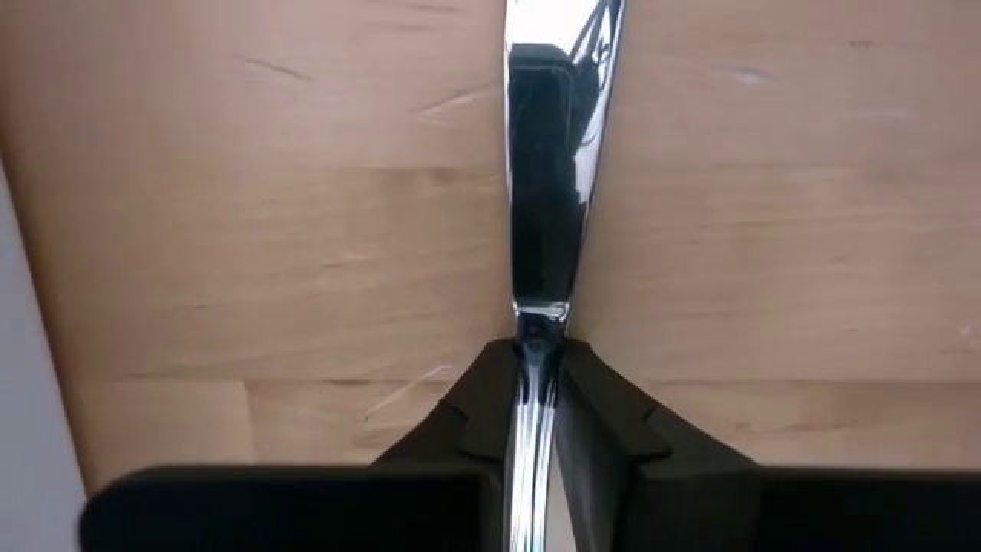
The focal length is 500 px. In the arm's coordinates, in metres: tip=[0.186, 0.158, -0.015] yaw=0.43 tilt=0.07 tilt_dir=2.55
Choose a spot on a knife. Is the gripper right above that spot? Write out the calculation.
Knife: pixel (547, 184)
Spot straight below the gripper: (535, 362)
Gap right in the picture ≈ 0.000 m
Gap up in the picture ≈ 0.039 m
Picture right, in the arm's axes = (cos(yaw), sin(yaw)) = (cos(0.43), sin(0.43)) = (0.909, 0.417)
Picture up, in the arm's axes = (-sin(yaw), cos(yaw)) = (-0.417, 0.909)
Move = gap right × picture right + gap up × picture up = 0.000 × (0.909, 0.417) + 0.039 × (-0.417, 0.909) = (-0.016, 0.035) m
Goal = tip + move = (0.186, 0.158) + (-0.016, 0.035) = (0.170, 0.193) m
Distance to move = √((-0.016)² + 0.035²) = 0.038 m
Lined up (within 0.02 m)? 0.038 ≥ 0.02, so no
